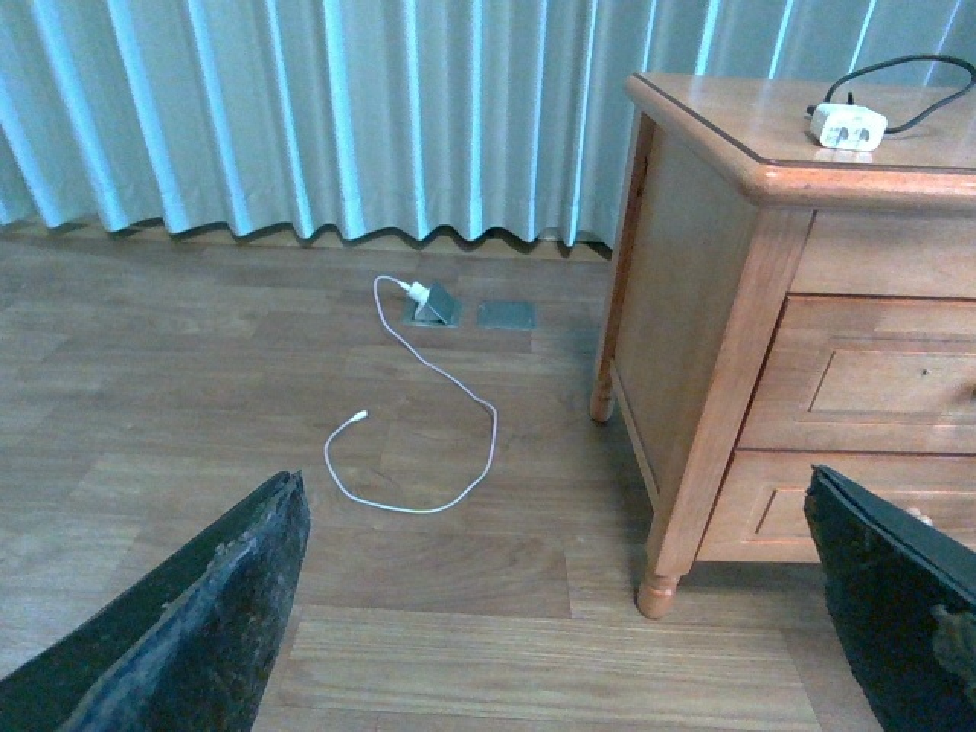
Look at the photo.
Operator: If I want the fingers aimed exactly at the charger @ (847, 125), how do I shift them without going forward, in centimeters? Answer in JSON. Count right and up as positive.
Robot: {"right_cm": 23.7, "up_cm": 1.1}
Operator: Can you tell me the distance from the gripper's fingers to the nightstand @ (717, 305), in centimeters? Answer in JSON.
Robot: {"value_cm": 41.9}
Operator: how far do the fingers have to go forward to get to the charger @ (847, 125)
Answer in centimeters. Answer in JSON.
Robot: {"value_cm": 36.2}
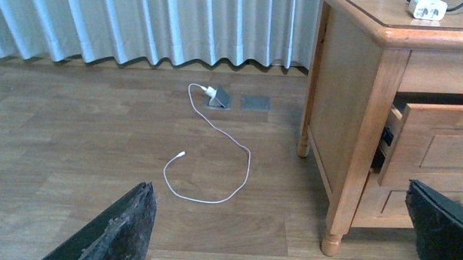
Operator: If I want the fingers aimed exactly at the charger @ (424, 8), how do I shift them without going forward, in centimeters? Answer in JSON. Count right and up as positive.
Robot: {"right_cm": 23.5, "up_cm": 1.0}
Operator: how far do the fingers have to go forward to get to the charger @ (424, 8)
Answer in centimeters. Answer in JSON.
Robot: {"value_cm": 36.4}
